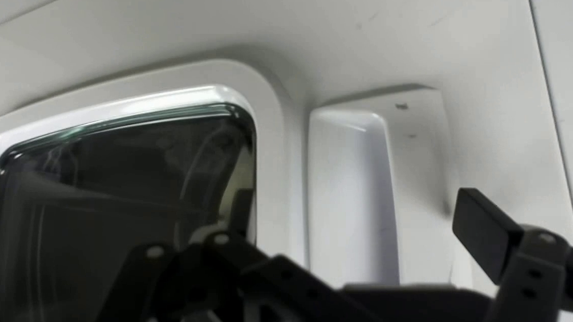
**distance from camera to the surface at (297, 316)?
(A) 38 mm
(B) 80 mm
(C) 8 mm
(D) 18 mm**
B

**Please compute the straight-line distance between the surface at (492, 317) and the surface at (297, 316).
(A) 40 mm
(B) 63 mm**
A

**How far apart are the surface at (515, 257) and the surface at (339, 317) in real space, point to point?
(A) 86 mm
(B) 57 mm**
B

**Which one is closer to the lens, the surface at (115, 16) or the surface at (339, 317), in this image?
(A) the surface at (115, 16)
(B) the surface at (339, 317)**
B

